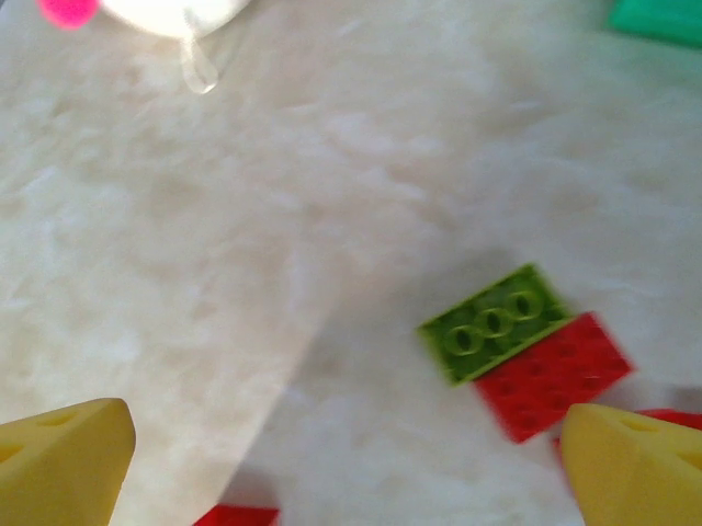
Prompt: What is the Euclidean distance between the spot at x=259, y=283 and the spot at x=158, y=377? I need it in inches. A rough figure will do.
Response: 3 in

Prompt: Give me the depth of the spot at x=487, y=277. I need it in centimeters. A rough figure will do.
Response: 22 cm

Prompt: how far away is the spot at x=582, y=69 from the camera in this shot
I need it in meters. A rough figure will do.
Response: 0.25 m

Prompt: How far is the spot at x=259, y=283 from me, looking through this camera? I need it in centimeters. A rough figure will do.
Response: 23 cm

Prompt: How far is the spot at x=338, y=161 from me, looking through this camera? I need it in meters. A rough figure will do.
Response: 0.24 m

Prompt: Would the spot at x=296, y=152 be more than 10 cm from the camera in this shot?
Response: Yes

